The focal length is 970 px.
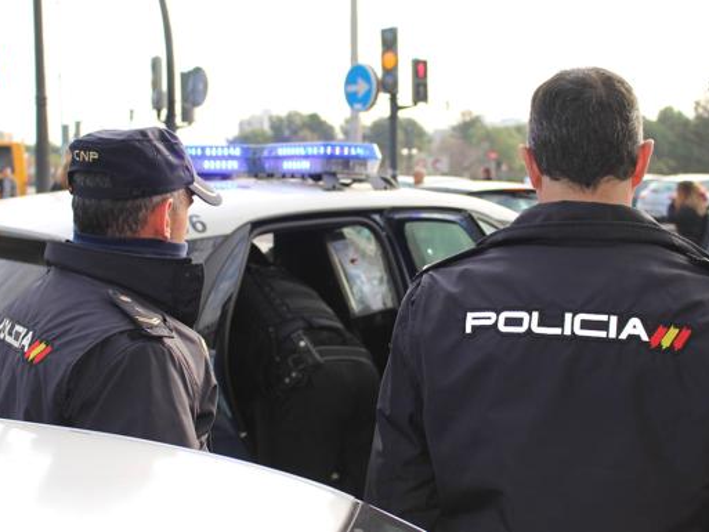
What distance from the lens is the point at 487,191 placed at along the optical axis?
9.18m

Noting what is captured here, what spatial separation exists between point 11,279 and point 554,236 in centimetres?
170

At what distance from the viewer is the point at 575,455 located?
1696mm

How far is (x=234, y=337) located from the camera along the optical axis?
3537mm

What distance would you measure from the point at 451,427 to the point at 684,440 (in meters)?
0.41

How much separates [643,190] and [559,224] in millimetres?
26702

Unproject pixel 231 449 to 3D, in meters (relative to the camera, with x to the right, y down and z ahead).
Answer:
(-0.36, 0.54, 2.86)

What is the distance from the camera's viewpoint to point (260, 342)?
3.47 metres

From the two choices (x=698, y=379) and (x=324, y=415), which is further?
(x=324, y=415)

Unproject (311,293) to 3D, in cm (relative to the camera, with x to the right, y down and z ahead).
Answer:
(-17, 11, 375)

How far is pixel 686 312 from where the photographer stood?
5.50 ft

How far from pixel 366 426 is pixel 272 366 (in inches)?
17.9

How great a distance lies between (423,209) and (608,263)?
2281 millimetres

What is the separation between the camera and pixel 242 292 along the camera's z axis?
11.8 ft

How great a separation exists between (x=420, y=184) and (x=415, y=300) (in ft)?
33.6

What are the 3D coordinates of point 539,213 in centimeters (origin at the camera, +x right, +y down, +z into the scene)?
(34, -10, 180)

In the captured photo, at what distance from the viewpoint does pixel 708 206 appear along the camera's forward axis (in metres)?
9.13

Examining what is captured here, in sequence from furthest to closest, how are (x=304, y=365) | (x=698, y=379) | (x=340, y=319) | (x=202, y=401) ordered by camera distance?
(x=340, y=319), (x=304, y=365), (x=202, y=401), (x=698, y=379)

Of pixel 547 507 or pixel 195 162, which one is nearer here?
pixel 547 507

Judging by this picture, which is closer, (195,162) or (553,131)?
(553,131)

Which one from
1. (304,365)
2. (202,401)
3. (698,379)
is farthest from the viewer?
(304,365)

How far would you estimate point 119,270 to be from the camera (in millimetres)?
1998

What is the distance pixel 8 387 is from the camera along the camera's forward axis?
2019mm
